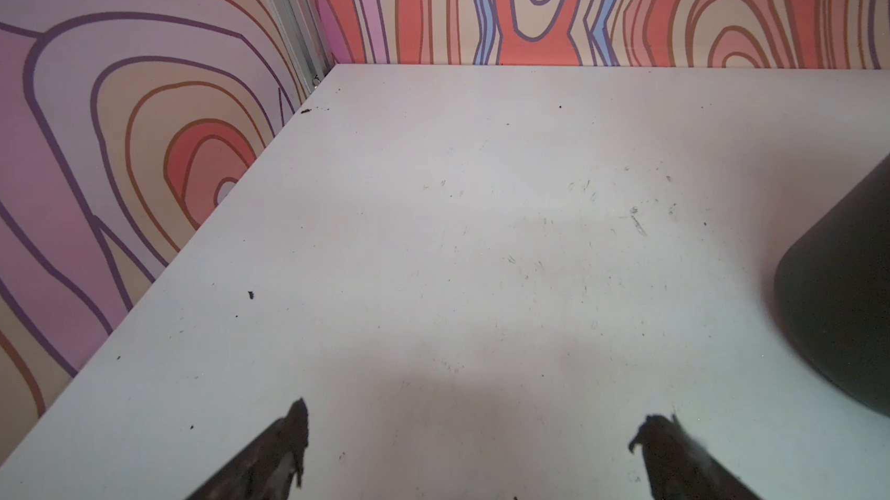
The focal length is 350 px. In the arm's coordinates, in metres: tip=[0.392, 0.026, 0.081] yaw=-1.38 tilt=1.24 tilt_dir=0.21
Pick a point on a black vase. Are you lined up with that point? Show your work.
Black vase: at (873, 276)
Going straight down, the gripper lands at: (476, 494)
Gap right in the image ≈ 0.149 m
Gap up in the image ≈ 0.051 m
Image right, in the arm's axes = (cos(yaw), sin(yaw)) = (cos(-1.38), sin(-1.38)) = (0.190, -0.982)
Image up, in the arm's axes = (-sin(yaw), cos(yaw)) = (0.982, 0.190)
Move = gap right × image right + gap up × image up = 0.149 × (0.190, -0.982) + 0.051 × (0.982, 0.190) = (0.078, -0.137) m
Goal = tip + move = (0.392, 0.026) + (0.078, -0.137) = (0.470, -0.111) m
Distance to move = √(0.078² + (-0.137)²) = 0.158 m
Lined up (within 0.02 m)? 0.158 ≥ 0.02, so no
